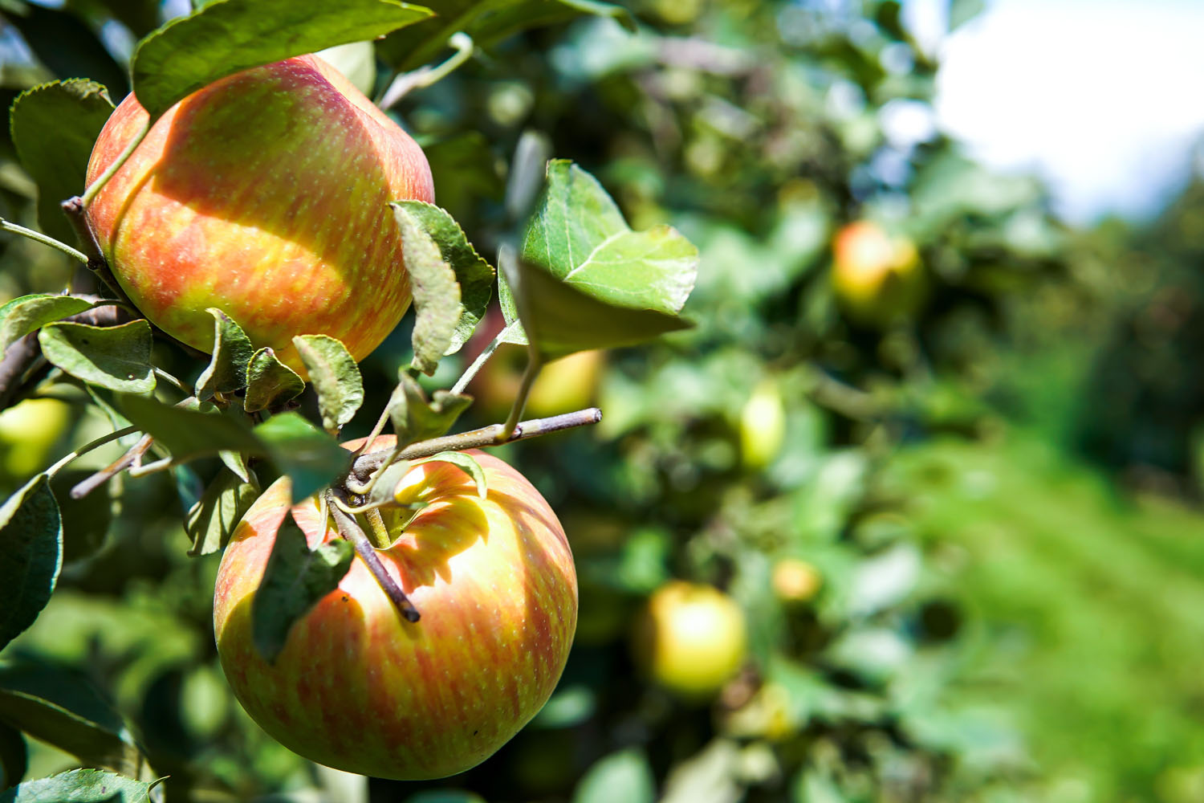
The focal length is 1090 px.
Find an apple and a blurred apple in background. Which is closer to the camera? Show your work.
Apple: at (394, 660), depth ≈ 23.9 cm
Blurred apple in background: at (691, 638), depth ≈ 68.3 cm
Compare the depths: 23.9 < 68.3
Answer: apple
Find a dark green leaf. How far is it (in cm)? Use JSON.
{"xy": [575, 315], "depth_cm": 20.5}
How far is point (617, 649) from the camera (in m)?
0.762
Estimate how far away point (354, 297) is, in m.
0.258
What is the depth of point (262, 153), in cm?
24.5
